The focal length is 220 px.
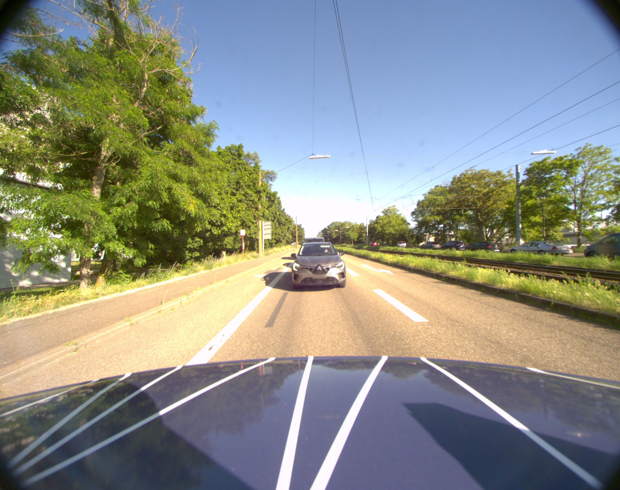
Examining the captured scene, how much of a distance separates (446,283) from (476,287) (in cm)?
118

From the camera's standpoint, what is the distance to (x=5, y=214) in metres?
7.27

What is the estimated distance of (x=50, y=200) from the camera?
7.04 metres

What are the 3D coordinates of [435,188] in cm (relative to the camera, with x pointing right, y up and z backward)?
(2631, 1187, -4565)

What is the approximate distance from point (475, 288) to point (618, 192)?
103 feet

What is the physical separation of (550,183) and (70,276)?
4806 cm

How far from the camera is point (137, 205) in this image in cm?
804

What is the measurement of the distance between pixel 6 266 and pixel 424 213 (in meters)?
55.4

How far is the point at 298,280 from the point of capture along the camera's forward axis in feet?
21.9

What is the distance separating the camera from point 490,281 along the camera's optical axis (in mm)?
6322

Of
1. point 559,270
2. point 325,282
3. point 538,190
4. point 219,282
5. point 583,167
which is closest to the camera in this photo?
point 325,282

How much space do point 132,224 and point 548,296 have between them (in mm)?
12512

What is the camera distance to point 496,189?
30885 millimetres

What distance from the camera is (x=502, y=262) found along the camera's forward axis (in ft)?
47.5

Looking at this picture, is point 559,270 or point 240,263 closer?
point 559,270

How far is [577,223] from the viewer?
25819 mm

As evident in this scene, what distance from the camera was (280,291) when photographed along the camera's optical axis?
25.8 feet

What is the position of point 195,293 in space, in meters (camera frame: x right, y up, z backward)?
(-3.97, -1.67, -7.56)

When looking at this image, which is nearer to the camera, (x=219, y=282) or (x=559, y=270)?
(x=219, y=282)

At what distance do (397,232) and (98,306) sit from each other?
7020 cm

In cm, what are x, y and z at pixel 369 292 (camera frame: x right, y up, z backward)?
(196, -157, -716)

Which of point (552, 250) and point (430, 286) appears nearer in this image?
point (430, 286)

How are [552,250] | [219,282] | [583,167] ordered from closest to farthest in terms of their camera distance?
[219,282] < [552,250] < [583,167]
